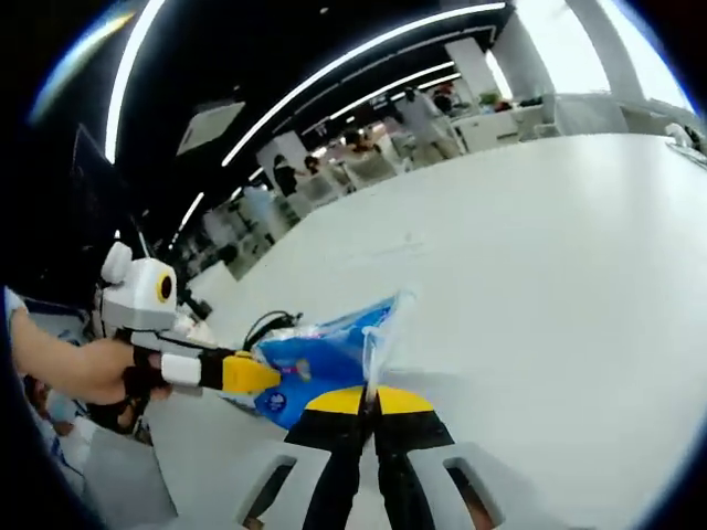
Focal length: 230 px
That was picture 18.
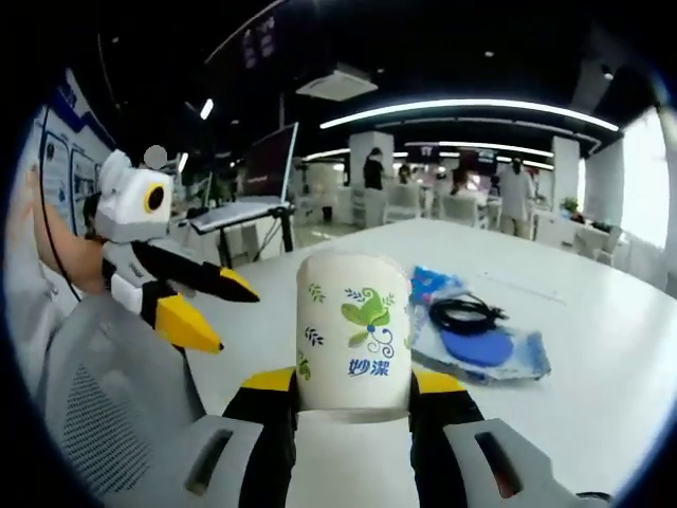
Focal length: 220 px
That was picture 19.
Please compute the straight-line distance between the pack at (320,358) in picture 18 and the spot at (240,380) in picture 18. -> approximately 6.7 cm
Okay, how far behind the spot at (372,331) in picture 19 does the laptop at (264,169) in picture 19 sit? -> approximately 56.4 cm
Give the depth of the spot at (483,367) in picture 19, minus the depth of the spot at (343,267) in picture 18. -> -23.2 cm
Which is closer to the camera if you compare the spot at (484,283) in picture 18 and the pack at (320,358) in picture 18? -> the pack at (320,358) in picture 18
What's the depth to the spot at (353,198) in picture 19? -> approximately 384.9 cm
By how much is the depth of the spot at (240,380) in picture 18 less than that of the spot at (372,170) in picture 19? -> 310.6 cm
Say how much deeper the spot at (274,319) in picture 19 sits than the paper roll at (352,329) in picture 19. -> approximately 25.9 cm
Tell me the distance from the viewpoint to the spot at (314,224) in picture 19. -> approximately 438.2 cm
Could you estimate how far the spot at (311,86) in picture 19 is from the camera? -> approximately 235.1 cm
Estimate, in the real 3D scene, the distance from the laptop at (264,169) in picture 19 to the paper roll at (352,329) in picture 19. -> approximately 71.4 cm
